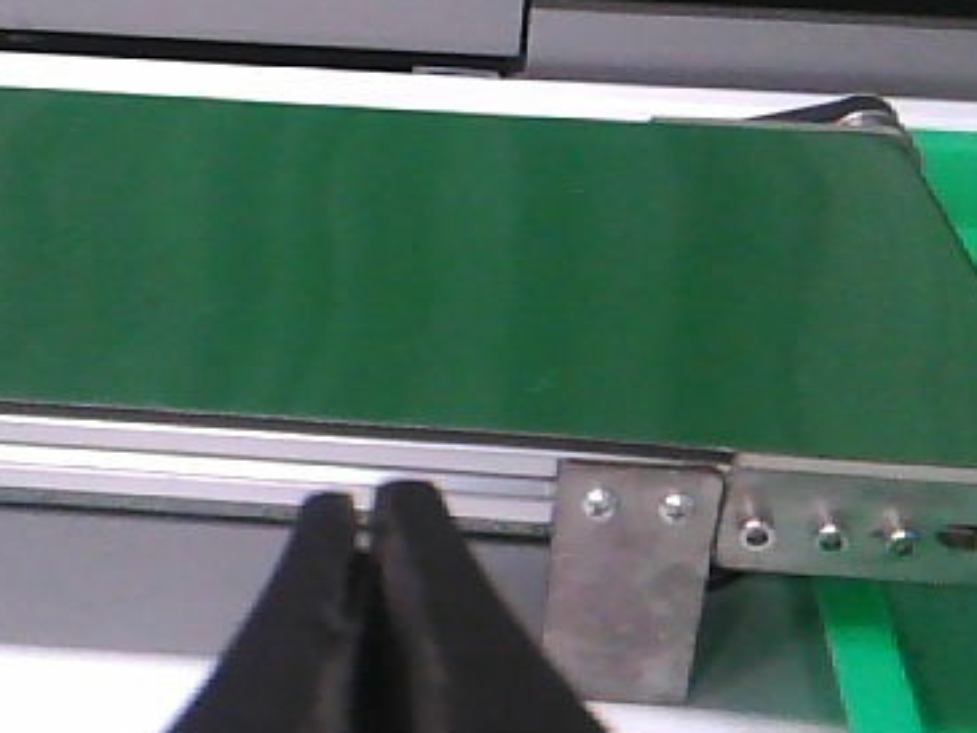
> How much more must the gripper move forward for its fingers to be level with the metal bracket at (633, 525)?
14 centimetres.
> What left-right shift would put the TCP in line with the metal bracket at (633, 525)?
5 centimetres to the right.
